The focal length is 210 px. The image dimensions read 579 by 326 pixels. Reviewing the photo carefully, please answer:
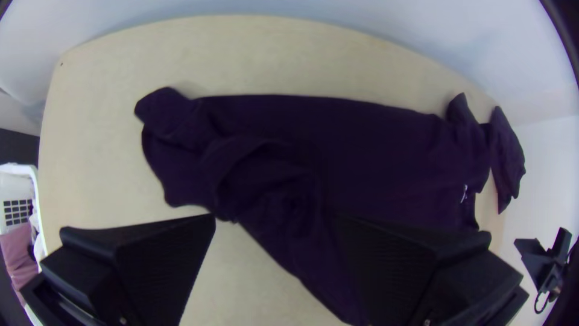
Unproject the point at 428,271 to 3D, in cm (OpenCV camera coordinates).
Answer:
(4.3, 2.9, 4.1)

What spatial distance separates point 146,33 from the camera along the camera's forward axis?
21.7cm

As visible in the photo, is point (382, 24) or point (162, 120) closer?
point (162, 120)

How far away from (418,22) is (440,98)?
0.492 ft

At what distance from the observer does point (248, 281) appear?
8.96 inches

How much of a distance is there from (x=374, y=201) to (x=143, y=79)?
1.099 feet

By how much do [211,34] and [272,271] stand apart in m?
0.317

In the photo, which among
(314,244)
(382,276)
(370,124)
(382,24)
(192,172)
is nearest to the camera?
(382,276)

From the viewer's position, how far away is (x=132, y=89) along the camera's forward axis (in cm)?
21.4

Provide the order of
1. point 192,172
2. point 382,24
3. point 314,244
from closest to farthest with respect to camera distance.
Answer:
point 192,172
point 314,244
point 382,24

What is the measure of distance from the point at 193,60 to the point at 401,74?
0.316 meters

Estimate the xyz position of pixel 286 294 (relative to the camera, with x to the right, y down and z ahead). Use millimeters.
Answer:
(15, 166, 233)

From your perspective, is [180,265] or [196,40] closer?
[180,265]

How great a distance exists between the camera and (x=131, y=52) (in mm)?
213

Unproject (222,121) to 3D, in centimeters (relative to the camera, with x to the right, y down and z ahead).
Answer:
(-5.5, -4.9, 21.3)

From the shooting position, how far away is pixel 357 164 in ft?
0.774

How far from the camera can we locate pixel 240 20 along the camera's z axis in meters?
0.237

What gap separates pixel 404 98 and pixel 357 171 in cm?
15.8

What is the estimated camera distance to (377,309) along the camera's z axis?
0.061 metres

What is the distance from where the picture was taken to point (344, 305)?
218 millimetres

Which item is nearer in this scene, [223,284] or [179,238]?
[179,238]

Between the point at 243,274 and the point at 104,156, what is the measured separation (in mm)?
237

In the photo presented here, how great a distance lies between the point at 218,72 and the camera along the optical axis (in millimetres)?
231
